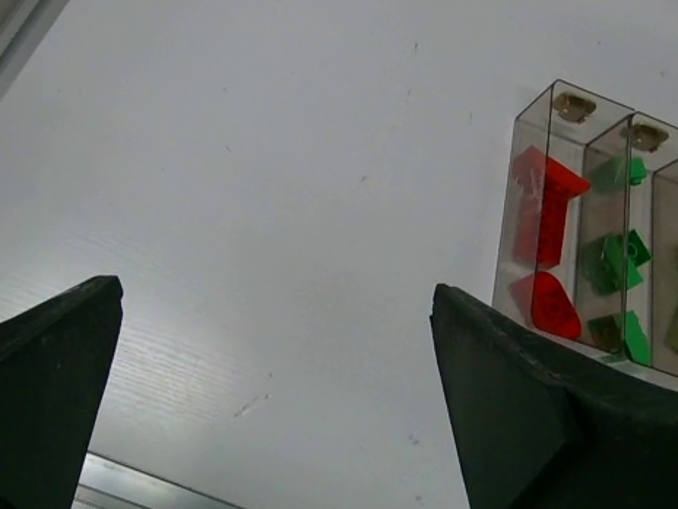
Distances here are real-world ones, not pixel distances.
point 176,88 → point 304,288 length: 197 millimetres
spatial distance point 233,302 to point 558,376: 355 millimetres
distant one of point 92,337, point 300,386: Point 300,386
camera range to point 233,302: 425 millimetres
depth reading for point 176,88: 463 millimetres
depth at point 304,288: 445 millimetres
